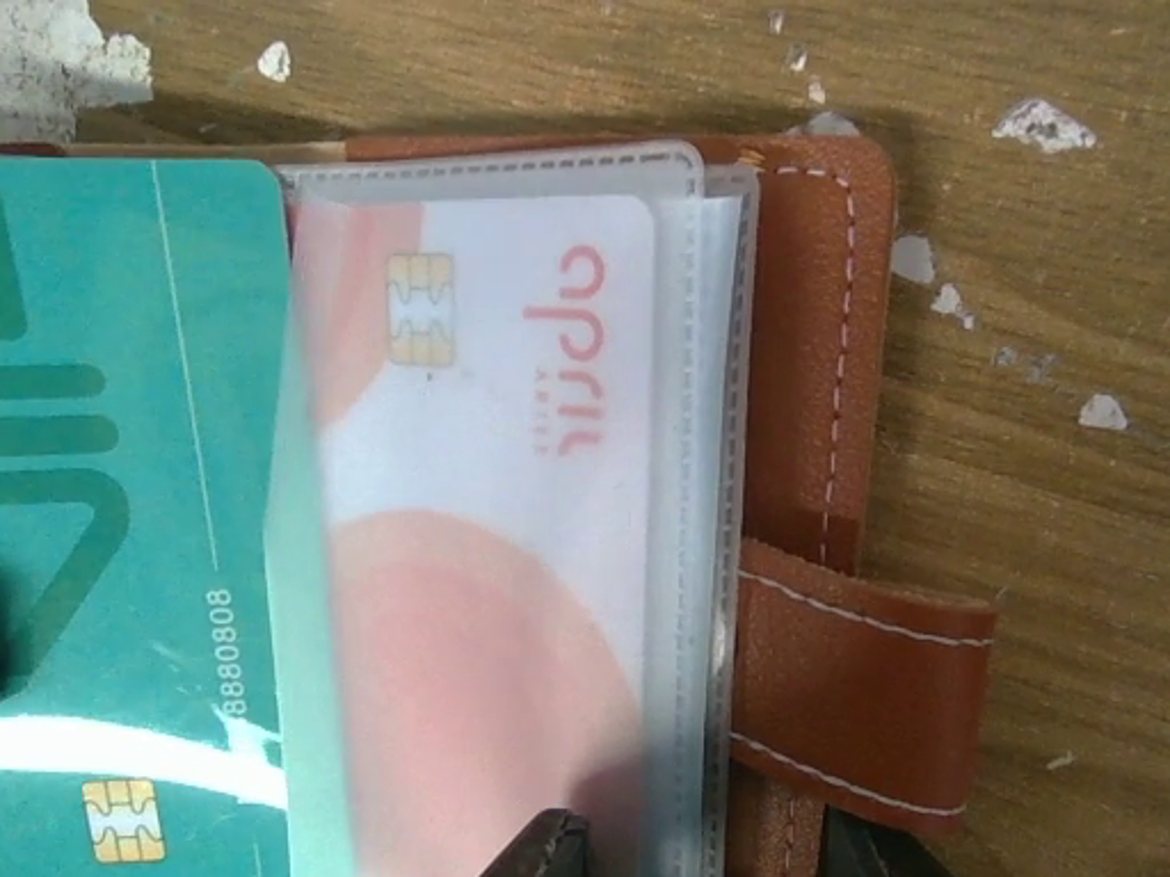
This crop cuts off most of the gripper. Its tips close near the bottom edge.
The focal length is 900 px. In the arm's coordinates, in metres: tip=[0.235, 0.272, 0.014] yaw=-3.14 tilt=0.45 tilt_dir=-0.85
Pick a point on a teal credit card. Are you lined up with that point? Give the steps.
Teal credit card: pixel (126, 275)
Where the gripper would land: (711, 858)
Gap right in the picture ≈ -0.058 m
Gap up in the picture ≈ 0.061 m
Picture right, in the arm's axes = (cos(yaw), sin(yaw)) = (cos(-3.14), sin(-3.14)) = (-1.000, -0.002)
Picture up, in the arm's axes = (-sin(yaw), cos(yaw)) = (0.002, -1.000)
Move = gap right × picture right + gap up × picture up = -0.058 × (-1.000, -0.002) + 0.061 × (0.002, -1.000) = (0.058, -0.061) m
Goal = tip + move = (0.235, 0.272) + (0.058, -0.061) = (0.293, 0.211) m
Length of the move = √(0.058² + (-0.061)²) = 0.084 m
Lined up (within 0.02 m)? 0.084 ≥ 0.02, so no
